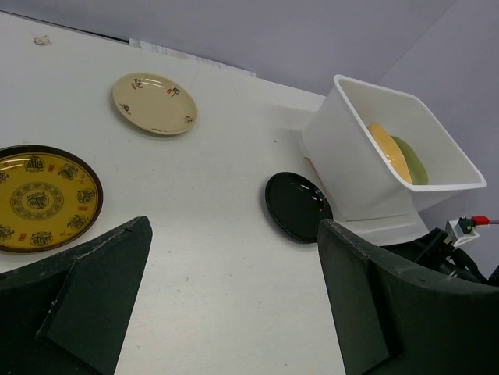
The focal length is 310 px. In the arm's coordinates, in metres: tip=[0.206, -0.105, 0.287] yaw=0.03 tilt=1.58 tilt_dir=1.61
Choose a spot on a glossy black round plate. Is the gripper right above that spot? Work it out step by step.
Glossy black round plate: at (297, 205)
Spot straight below the gripper: (123, 345)
Error right in the picture: about 0.249 m
Error up in the picture: about 0.269 m
Picture right, in the arm's axes = (cos(yaw), sin(yaw)) = (cos(0.03), sin(0.03)) = (1.000, 0.030)
Picture up, in the arm's axes = (-sin(yaw), cos(yaw)) = (-0.030, 1.000)
Move = error right * picture right + error up * picture up = 0.249 * (1.000, 0.030) + 0.269 * (-0.030, 1.000) = (0.241, 0.276) m
Goal = tip + move = (0.206, -0.105) + (0.241, 0.276) = (0.447, 0.171) m
Length of the move = sqrt(0.241^2 + 0.276^2) = 0.366 m
Lined up (within 0.02 m)? 0.366 >= 0.02, so no
